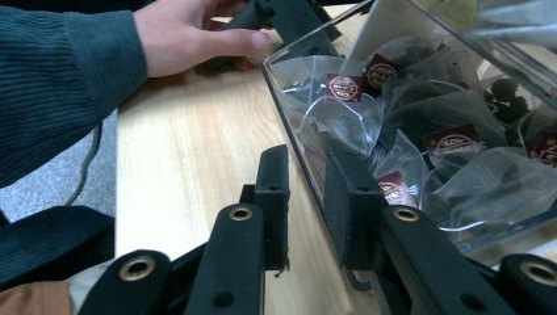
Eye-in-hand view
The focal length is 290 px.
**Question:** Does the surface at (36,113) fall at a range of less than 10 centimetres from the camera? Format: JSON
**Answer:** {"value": false}

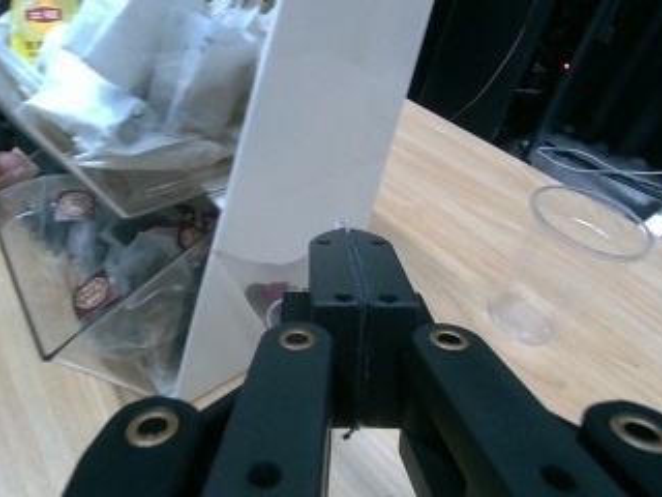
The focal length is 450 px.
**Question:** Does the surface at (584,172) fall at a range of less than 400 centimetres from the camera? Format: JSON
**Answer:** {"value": true}

